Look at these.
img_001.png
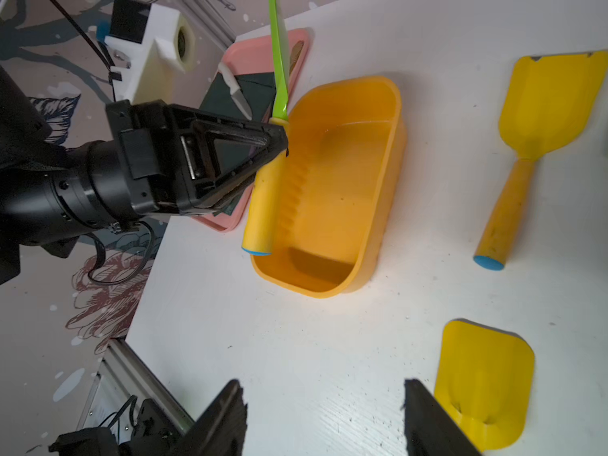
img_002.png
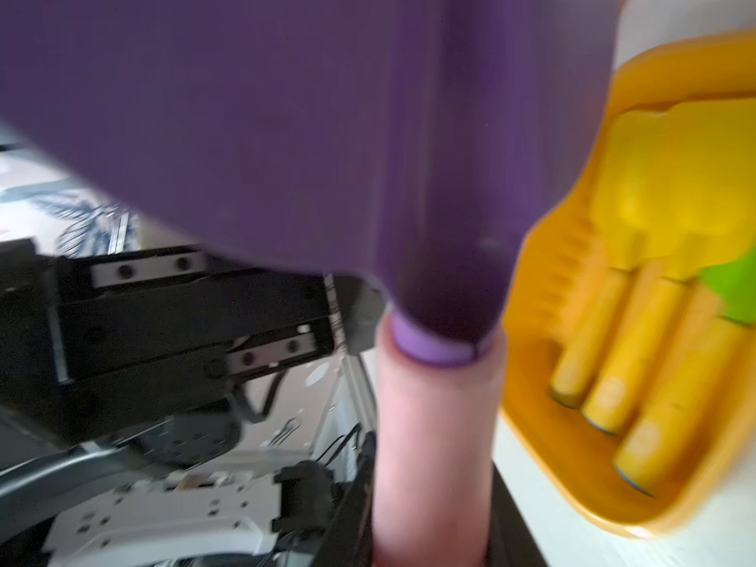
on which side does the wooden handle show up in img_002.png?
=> right
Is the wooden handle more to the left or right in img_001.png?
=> right
